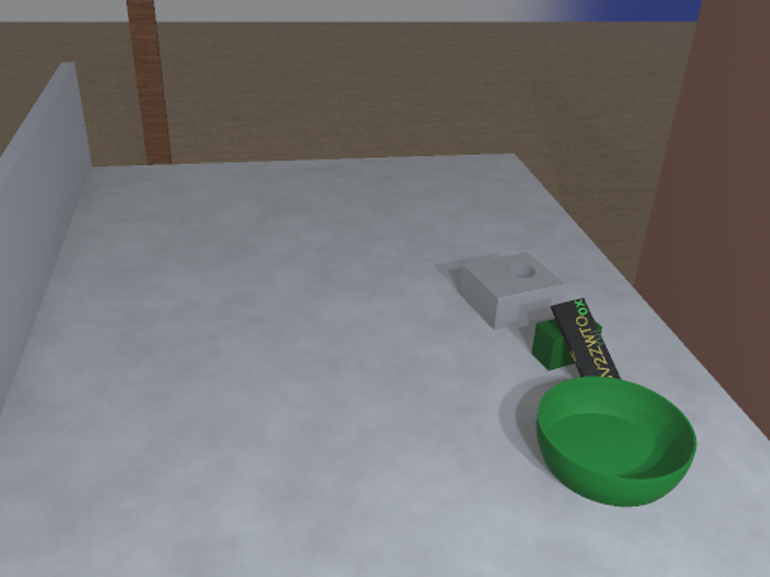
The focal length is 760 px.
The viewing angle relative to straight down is 59 deg.
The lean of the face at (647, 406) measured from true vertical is 10 deg.
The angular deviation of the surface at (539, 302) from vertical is 0 deg.
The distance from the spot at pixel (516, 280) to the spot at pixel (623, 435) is 249 mm.
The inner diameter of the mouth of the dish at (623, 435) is 144 mm.
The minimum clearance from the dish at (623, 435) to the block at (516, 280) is 160 mm.
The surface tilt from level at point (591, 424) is 0 deg.
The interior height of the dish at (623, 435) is 41 mm.
